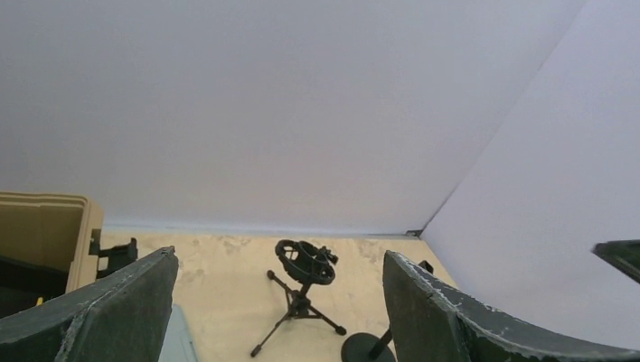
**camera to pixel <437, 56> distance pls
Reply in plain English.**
Around 79.7 cm.

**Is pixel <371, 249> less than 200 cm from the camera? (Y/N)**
Y

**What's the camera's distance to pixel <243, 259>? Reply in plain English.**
The depth is 82.0 cm.

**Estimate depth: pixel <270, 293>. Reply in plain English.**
I'd say 77.3 cm.

